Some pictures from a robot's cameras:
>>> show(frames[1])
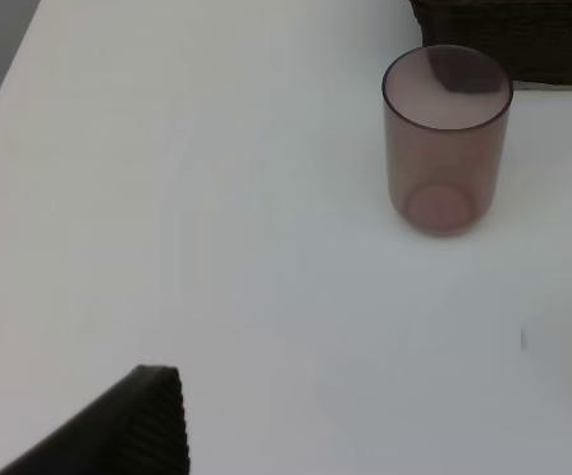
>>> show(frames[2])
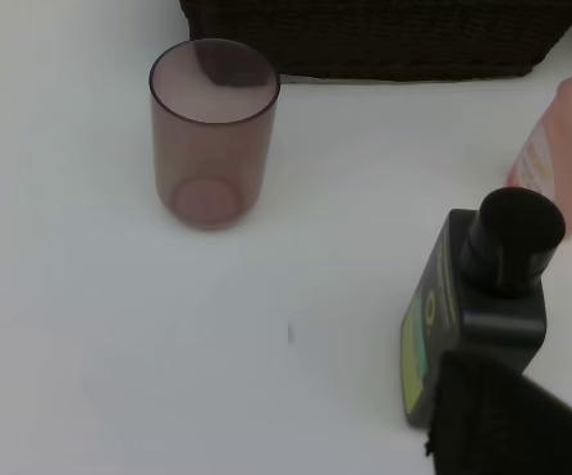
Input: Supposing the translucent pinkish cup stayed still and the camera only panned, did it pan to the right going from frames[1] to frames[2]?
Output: yes
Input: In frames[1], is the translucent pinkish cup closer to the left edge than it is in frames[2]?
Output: no
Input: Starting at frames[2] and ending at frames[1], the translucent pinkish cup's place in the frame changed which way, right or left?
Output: right
